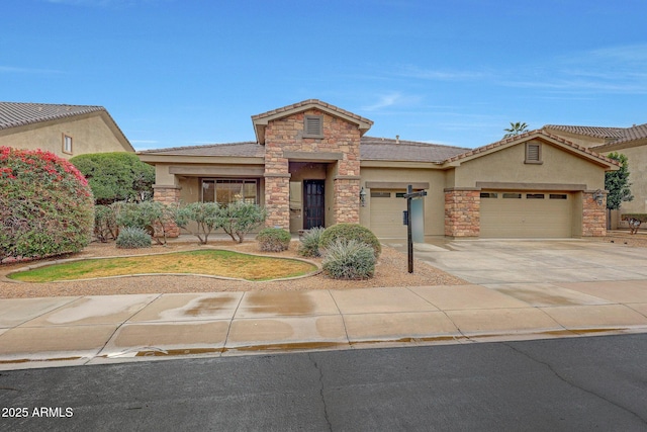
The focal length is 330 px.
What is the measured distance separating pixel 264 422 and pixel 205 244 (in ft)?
37.6

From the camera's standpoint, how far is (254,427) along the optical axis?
272cm

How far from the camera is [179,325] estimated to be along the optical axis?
4.91 meters

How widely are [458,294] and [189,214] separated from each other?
10.1 m

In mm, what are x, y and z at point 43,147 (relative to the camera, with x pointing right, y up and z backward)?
(-18505, 4551, -21703)

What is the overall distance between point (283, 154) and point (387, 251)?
21.7ft

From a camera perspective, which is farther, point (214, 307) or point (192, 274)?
point (192, 274)

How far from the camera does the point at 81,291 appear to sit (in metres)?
6.66

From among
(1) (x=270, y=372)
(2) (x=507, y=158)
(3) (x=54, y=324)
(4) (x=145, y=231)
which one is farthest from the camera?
(2) (x=507, y=158)

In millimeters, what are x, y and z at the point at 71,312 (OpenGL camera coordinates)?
(-4202, -1600, -5461)

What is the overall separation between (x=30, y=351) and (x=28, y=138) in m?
23.6

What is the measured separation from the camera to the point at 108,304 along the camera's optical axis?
589cm

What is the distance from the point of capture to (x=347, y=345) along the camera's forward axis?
4.48 m

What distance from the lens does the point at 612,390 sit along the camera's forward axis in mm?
3305

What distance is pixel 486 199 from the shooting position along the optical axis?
55.1 feet

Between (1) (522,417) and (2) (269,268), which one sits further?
(2) (269,268)

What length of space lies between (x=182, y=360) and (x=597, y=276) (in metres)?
9.70

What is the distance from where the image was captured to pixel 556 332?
4.96m

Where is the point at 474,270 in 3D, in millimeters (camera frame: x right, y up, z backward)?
(4160, -1503, -9023)

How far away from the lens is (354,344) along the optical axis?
4504 millimetres

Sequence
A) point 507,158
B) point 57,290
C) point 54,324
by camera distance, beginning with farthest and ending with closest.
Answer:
point 507,158
point 57,290
point 54,324

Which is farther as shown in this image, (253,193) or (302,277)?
(253,193)

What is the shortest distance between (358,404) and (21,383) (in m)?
3.50
